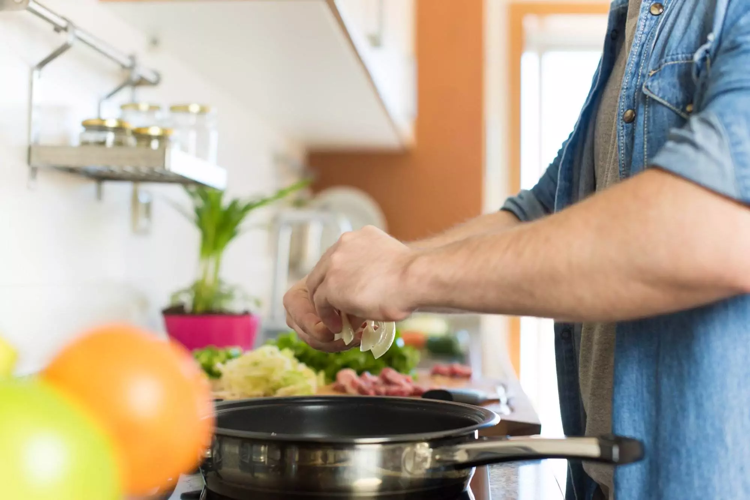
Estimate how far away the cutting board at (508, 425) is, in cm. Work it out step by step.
Endpoints: (316, 393), (531, 403)
Physical span: about 33.3 cm
Span in pixels = sqrt((531 - 316)^2 + (403 - 393)^2) = 215 px
Focal length: about 790 px
Depth = focal length * physical span / span in pixels = 790 * 33.3 / 215 = 122.4 cm
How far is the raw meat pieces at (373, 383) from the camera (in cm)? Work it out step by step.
Endpoints: (332, 386), (425, 388)
Physical span: about 13.9 cm
Span in pixels = sqrt((425 - 332)^2 + (388 - 386)^2) = 93 px
Depth = focal length * physical span / span in pixels = 790 * 13.9 / 93 = 118.1 cm
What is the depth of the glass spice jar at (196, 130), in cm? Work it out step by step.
Endpoints: (195, 103), (195, 157)
Physical span: about 9.6 cm
Span in pixels = 157 - 103 = 54 px
Depth = focal length * physical span / span in pixels = 790 * 9.6 / 54 = 140.4 cm
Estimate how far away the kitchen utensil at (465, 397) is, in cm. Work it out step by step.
Endpoints: (426, 391), (499, 401)
Physical span: about 9.8 cm
Span in pixels = sqrt((499 - 426)^2 + (401 - 391)^2) = 74 px
Depth = focal length * physical span / span in pixels = 790 * 9.8 / 74 = 104.6 cm
